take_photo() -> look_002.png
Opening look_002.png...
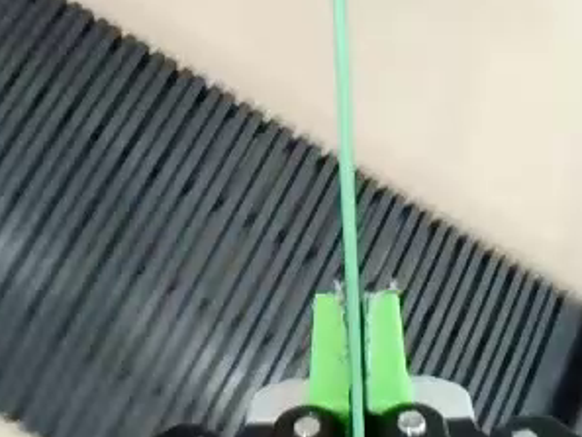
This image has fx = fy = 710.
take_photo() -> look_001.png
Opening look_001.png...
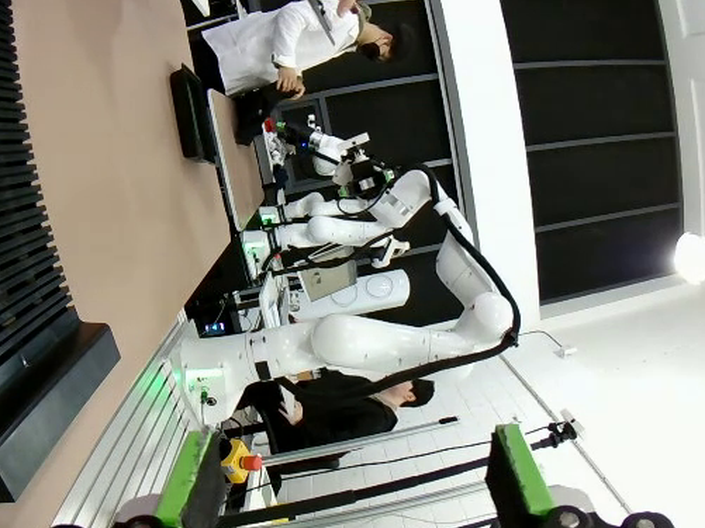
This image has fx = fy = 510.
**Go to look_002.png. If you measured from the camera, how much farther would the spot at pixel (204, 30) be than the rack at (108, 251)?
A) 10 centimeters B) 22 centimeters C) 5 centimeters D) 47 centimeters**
C)

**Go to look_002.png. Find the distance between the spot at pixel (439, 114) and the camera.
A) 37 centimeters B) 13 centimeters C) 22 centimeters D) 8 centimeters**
A)

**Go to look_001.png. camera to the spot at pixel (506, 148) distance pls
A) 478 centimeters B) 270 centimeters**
A)

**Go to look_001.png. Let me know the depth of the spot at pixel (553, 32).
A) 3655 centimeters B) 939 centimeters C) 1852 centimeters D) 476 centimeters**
D)

